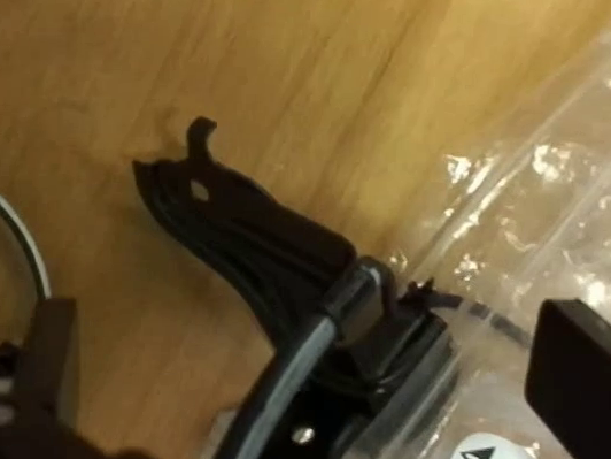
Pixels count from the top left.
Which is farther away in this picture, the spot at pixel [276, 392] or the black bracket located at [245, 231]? The black bracket located at [245, 231].
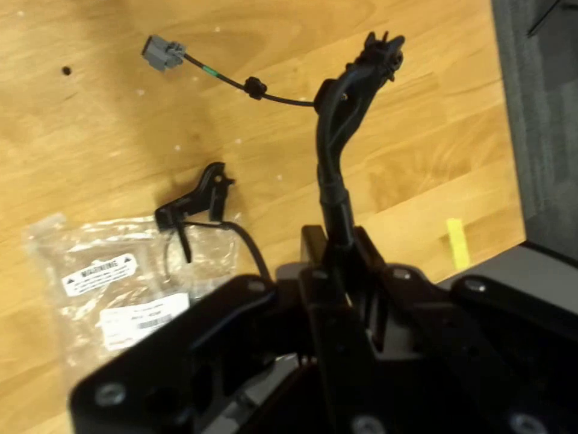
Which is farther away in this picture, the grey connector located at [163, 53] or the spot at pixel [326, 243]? The grey connector located at [163, 53].
